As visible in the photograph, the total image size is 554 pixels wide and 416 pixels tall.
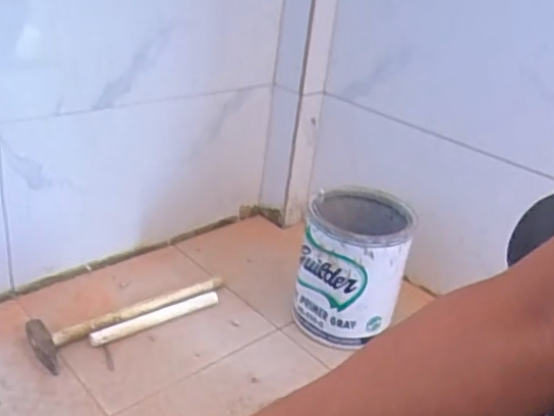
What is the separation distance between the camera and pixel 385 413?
0.398m

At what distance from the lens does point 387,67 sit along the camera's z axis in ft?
3.424

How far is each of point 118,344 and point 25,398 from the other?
142mm

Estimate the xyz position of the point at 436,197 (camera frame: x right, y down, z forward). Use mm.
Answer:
(293, -20, 1063)

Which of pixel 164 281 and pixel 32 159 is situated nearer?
pixel 32 159

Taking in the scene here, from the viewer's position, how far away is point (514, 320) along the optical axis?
0.376 meters

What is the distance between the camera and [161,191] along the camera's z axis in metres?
1.075

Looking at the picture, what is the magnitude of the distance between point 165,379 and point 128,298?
20.8 cm

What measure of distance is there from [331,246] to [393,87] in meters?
0.374

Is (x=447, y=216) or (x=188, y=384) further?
(x=447, y=216)

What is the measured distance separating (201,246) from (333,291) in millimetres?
366

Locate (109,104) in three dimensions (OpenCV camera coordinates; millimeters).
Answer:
(-271, -167, 937)

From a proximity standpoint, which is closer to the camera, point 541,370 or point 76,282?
point 541,370

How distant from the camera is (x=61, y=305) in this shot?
929 millimetres

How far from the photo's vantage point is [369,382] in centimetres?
40.8

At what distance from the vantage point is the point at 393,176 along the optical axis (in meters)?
1.065

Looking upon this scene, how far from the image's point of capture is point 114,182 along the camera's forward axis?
99.6 centimetres

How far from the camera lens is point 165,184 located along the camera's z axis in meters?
1.074

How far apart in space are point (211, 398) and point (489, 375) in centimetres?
50.2

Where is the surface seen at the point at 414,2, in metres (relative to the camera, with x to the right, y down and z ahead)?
(0.243, -0.362, 1.019)

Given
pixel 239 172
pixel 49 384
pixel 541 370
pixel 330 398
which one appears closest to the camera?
pixel 541 370

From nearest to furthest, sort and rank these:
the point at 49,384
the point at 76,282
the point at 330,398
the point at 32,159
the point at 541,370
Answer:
the point at 541,370 → the point at 330,398 → the point at 49,384 → the point at 32,159 → the point at 76,282

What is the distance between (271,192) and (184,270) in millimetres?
296
